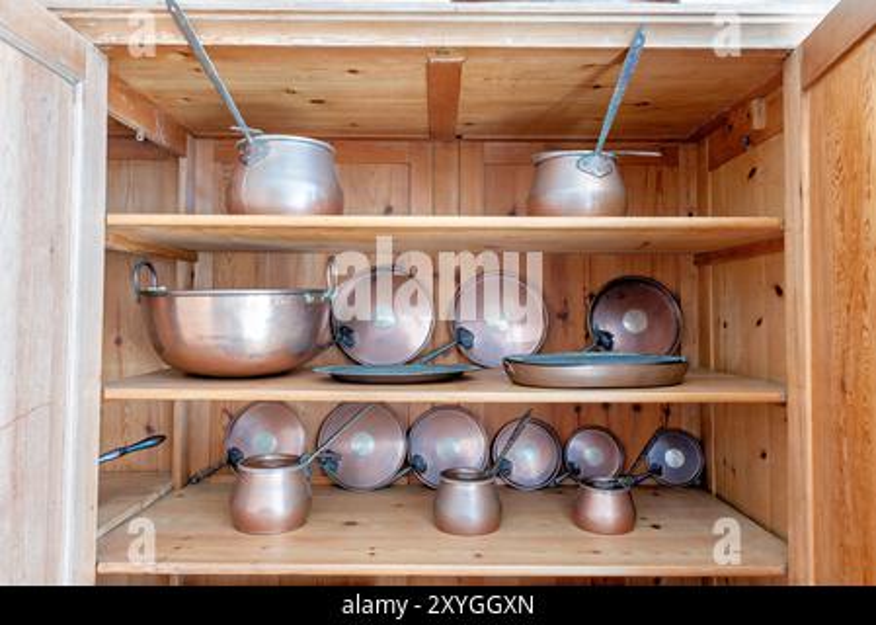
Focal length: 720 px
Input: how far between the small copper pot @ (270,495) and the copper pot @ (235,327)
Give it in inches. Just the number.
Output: 13.5
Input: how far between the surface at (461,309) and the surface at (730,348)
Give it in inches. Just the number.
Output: 24.3
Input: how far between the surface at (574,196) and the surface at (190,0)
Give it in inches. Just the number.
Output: 29.8
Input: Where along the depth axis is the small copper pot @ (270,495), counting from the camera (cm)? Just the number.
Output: 142.0
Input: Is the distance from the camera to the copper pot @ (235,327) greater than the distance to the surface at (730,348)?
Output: no
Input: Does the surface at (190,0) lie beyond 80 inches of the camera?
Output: no
